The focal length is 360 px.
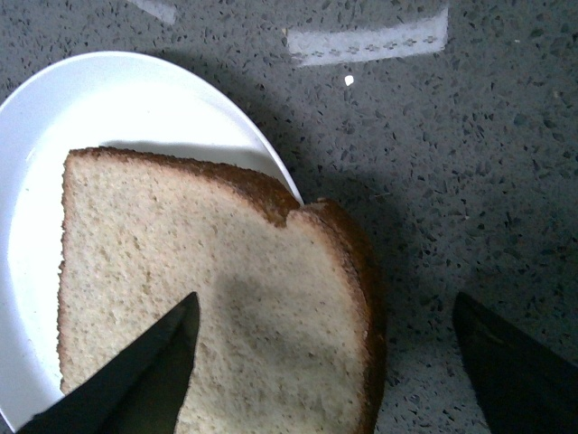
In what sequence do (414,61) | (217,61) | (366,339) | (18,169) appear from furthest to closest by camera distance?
(18,169)
(217,61)
(414,61)
(366,339)

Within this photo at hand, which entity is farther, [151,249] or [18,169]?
[18,169]

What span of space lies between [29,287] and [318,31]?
182mm

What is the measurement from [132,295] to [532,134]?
0.137m

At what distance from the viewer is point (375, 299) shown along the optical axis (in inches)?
3.64

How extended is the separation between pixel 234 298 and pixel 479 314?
0.218 feet

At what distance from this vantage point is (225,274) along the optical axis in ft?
0.354

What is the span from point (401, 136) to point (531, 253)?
50 millimetres

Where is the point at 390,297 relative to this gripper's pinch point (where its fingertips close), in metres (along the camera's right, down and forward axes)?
(0.025, 0.002, 0.017)

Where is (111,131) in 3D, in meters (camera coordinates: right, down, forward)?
(-0.074, -0.038, 0.149)

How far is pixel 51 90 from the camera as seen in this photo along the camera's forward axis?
0.477 feet

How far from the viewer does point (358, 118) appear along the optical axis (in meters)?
0.116

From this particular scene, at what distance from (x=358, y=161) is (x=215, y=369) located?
3.19 inches

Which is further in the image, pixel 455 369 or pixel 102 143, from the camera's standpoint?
pixel 102 143

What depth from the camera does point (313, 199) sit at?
4.88 inches

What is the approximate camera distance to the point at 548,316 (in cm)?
10.2

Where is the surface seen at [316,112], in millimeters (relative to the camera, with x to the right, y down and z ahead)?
(9, -37, 121)

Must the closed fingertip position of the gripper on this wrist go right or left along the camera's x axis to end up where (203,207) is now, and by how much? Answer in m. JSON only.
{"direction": "left", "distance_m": 0.034}

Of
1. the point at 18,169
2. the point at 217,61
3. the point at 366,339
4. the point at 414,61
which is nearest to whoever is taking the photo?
the point at 366,339

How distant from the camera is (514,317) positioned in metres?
0.105

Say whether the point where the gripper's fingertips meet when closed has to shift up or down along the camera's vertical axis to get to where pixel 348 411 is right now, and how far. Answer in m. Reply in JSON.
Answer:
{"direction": "down", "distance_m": 0.027}

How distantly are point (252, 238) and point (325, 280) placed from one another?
0.024 meters

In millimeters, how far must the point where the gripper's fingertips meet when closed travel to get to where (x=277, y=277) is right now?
13

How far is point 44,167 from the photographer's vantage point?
16.7 cm

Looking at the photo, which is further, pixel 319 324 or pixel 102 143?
pixel 102 143

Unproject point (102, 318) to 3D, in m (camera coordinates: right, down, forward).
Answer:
(-0.072, 0.037, 0.138)

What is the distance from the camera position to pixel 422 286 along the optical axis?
0.113m
